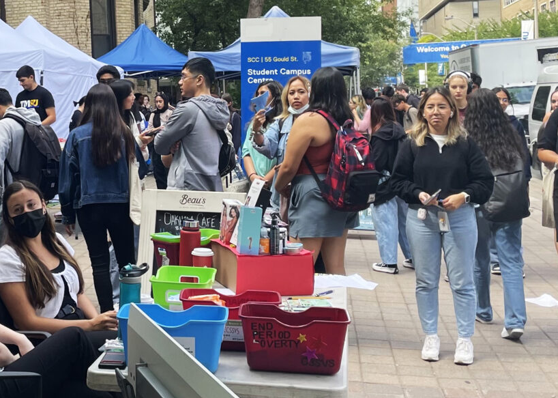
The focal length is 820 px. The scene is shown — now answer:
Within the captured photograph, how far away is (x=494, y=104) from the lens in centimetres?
629

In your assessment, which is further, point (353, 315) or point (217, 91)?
point (217, 91)

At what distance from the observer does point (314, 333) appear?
9.17 ft

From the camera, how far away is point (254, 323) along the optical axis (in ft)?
9.27

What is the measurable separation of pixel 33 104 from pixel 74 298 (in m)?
6.73

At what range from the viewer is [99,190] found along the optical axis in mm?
6066

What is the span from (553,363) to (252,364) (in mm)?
3704

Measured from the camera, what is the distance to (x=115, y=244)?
6312 millimetres

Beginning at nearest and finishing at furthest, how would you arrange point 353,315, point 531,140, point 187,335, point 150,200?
point 187,335, point 150,200, point 353,315, point 531,140

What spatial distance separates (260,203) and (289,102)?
1.07m

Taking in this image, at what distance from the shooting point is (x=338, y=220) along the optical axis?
19.1 feet

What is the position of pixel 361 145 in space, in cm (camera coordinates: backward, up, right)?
(-553, 36, 55)

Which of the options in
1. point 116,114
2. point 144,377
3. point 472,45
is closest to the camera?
point 144,377

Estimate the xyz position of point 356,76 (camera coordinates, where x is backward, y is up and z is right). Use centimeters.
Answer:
(-1840, 274, 173)

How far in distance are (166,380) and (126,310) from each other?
138cm

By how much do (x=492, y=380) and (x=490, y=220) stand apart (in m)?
1.42

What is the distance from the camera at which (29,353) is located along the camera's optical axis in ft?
11.1

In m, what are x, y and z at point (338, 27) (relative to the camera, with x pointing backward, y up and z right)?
(-35.34, 7.36, 2.56)

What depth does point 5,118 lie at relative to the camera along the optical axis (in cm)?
691

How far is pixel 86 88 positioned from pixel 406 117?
19.5 ft

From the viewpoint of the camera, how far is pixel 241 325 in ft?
9.78

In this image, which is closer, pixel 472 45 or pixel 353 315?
pixel 353 315
